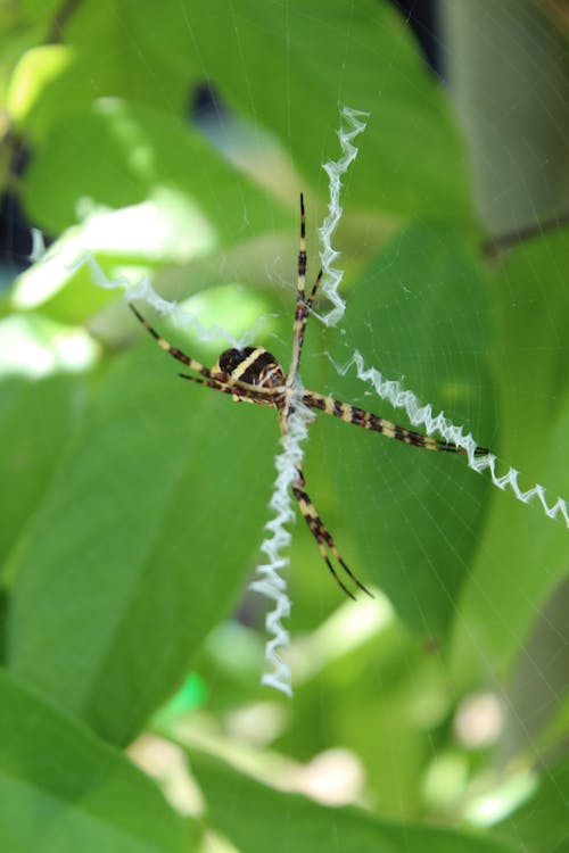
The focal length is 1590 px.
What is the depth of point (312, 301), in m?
0.245
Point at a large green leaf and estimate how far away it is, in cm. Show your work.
Location: (138, 541)
Edge pixels: (73, 709), (199, 388)
Apparent size = √((199 - 73)² + (709 - 388)²) = 345 px
Real size ≈ 5.1 cm
Depth = focal length × real size / apparent size = 1590 × 5.1 / 345 = 23.5 cm
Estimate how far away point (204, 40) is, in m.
0.247
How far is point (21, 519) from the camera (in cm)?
24.6
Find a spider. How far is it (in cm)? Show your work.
Location: (280, 395)
Edge pixels: (133, 306), (372, 596)
Apparent size = √((372 - 133)² + (596 - 306)²) = 376 px
Real size ≈ 6.4 cm
Depth = focal length × real size / apparent size = 1590 × 6.4 / 376 = 27.1 cm
